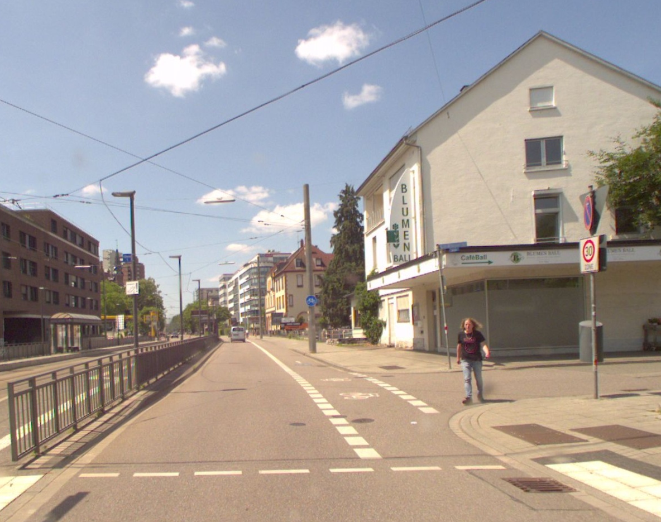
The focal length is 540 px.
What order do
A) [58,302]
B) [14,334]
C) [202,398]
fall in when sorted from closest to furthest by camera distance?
[202,398] → [14,334] → [58,302]

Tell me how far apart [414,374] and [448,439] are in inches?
333

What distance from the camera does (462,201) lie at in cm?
2661

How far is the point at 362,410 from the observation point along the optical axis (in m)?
9.41

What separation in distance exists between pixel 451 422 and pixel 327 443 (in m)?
2.42

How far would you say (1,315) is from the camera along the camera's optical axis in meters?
47.9

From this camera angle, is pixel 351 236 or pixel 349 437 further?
pixel 351 236

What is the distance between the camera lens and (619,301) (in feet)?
68.4

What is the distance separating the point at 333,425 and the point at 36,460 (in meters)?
4.23

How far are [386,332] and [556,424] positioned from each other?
24.5 meters

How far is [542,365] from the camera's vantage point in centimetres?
1699

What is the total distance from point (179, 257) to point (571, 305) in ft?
50.1

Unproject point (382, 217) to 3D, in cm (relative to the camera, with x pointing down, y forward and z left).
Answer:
(-244, 3339, -270)

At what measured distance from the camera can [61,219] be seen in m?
68.4

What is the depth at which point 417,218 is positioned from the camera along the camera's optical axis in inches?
1059

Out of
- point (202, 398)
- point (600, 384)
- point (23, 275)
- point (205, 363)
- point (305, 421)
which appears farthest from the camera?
point (23, 275)

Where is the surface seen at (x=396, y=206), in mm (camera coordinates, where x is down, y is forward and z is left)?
(-2429, 26978, -2815)

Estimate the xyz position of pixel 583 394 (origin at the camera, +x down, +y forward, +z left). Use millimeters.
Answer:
(2512, 10907, -4601)

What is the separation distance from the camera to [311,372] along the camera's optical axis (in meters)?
17.5

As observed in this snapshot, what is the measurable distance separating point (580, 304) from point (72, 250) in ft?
227

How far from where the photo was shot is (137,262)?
12.6 metres

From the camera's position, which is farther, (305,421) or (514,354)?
(514,354)

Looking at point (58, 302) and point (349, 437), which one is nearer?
point (349, 437)
